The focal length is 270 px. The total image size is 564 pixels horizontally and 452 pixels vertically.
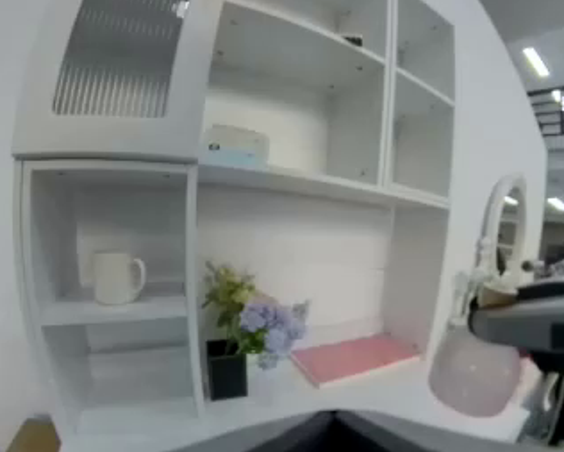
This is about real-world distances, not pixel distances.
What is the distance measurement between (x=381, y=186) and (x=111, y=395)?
85.4cm

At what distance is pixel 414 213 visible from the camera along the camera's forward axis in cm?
92.9

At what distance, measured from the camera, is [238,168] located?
0.534m

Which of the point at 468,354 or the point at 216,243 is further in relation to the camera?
the point at 216,243

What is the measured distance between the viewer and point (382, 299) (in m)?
1.031

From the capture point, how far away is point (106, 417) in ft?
1.498

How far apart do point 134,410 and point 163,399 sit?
2.87 inches

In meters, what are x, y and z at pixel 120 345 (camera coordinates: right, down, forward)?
(-0.439, 0.297, 0.625)

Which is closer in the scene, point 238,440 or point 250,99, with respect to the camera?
point 238,440

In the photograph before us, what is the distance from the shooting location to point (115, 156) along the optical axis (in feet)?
1.388

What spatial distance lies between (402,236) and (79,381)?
3.681ft

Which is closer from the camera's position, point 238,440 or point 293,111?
point 238,440

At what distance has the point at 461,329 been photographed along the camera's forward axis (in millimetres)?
178

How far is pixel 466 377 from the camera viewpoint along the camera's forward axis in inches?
5.94

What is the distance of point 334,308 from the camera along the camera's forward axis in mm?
936

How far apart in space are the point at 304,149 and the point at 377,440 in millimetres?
871

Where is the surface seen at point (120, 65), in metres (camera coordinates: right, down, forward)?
(-0.280, -0.285, 0.422)

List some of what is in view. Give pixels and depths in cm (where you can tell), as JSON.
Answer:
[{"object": "flower pot", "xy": [227, 352]}, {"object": "mug", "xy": [113, 277], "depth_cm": 48.3}, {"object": "pink book", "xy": [357, 356], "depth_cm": 81.7}, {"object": "held bottle", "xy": [477, 370], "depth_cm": 14.8}]
